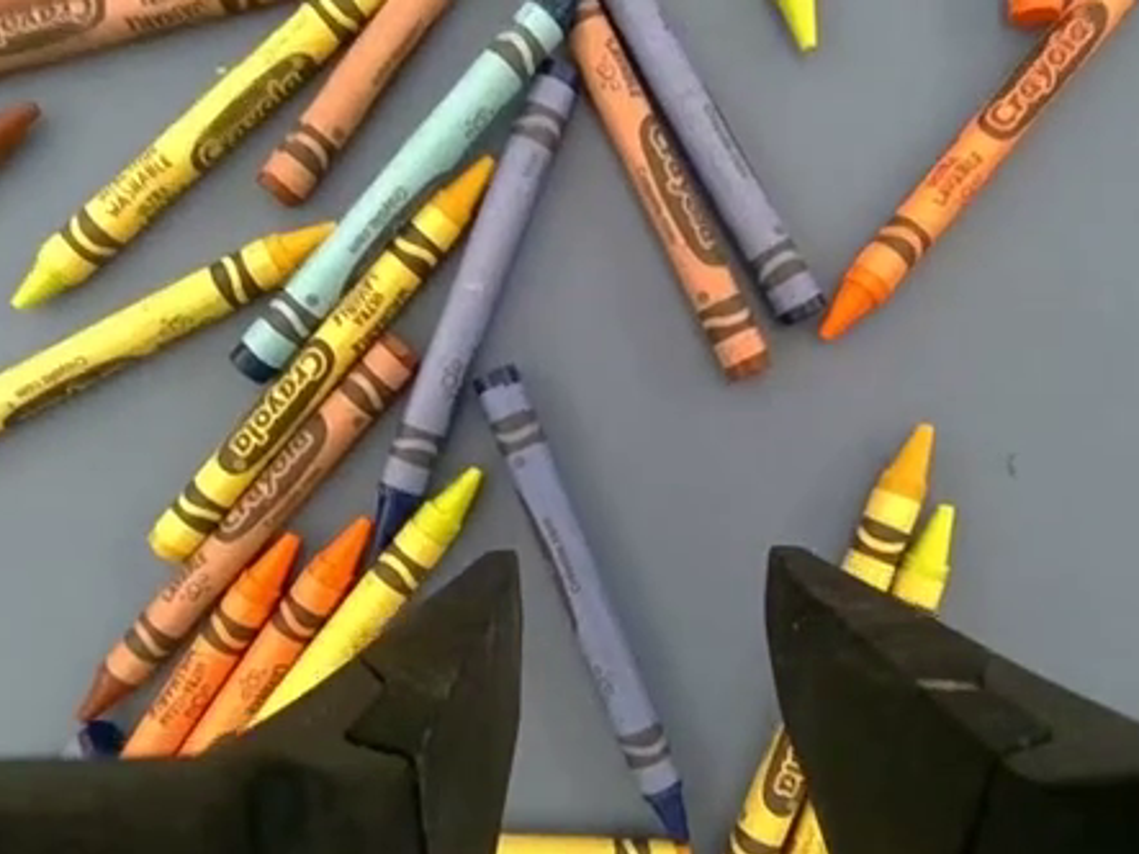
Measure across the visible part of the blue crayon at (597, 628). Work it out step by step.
True size ≈ 9.1 cm
Opposite edges: (494, 372), (683, 840)
Apparent size = sqrt((683 - 494)^2 + (840 - 372)^2) = 505 px
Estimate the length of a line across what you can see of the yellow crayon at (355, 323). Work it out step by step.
True size ≈ 9.2 cm
Opposite edges: (157, 554), (492, 164)
Apparent size = sqrt((492 - 157)^2 + (554 - 164)^2) = 514 px
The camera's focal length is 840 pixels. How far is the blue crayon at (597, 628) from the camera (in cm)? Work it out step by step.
Distance from the camera = focal length * true size / apparent size = 840 * 9.1 / 505 = 15.1 cm
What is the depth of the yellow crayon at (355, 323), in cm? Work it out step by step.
Distance from the camera = focal length * true size / apparent size = 840 * 9.2 / 514 = 15.0 cm
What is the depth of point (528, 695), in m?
0.15
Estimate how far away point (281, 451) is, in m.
0.15
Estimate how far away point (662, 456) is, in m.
0.15
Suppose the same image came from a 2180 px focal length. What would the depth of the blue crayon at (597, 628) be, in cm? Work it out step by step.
Distance from the camera = focal length * true size / apparent size = 2180 * 9.1 / 505 = 39.3 cm
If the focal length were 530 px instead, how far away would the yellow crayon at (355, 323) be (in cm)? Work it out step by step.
Distance from the camera = focal length * true size / apparent size = 530 * 9.2 / 514 = 9.5 cm
